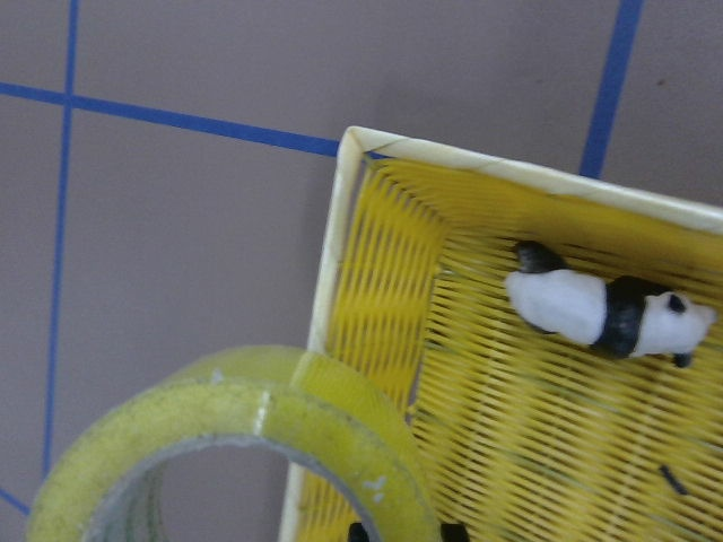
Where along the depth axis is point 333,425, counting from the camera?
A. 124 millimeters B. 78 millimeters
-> A. 124 millimeters
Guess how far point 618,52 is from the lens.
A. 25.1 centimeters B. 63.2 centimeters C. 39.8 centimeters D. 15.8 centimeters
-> A. 25.1 centimeters
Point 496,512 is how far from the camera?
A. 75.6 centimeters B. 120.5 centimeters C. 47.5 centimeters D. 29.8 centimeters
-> D. 29.8 centimeters
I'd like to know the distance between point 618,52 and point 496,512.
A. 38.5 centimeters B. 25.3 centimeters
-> B. 25.3 centimeters
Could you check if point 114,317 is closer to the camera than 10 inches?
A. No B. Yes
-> A. No
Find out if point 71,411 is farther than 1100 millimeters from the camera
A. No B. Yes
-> A. No
